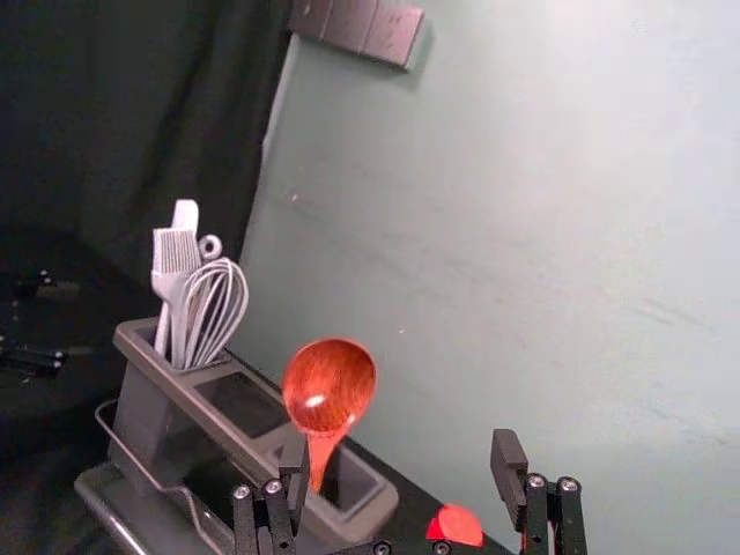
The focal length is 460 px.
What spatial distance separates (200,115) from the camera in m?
0.861

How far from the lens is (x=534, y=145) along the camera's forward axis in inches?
28.37

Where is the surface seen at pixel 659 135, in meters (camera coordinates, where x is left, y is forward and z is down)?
(-0.414, 0.643, -0.204)

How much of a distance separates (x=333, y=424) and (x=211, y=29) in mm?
777

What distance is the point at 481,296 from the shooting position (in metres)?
0.789

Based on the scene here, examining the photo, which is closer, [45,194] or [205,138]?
[45,194]

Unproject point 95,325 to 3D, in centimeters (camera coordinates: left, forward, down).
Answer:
(36.6, 60.4, 6.3)

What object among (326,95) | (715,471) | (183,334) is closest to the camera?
(183,334)

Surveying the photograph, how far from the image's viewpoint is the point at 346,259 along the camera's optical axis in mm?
905

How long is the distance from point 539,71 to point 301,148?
0.461m

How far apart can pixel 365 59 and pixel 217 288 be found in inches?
25.56

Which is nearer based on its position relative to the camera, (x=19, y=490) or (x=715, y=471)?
(x=19, y=490)

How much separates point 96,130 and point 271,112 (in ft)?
1.047

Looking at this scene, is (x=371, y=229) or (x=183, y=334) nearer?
(x=183, y=334)

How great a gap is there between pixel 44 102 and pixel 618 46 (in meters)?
0.863

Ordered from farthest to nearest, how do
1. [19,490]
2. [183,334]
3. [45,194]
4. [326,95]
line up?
1. [326,95]
2. [45,194]
3. [19,490]
4. [183,334]

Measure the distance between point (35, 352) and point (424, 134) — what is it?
64.9 cm

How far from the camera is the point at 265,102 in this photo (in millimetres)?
898

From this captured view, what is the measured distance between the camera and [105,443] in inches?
17.22

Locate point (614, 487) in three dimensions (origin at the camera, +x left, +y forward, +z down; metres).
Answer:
(-0.394, 0.725, 0.336)

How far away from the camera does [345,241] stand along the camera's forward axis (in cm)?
90.0

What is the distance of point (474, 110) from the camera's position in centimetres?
75.7

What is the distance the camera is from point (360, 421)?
3.064ft
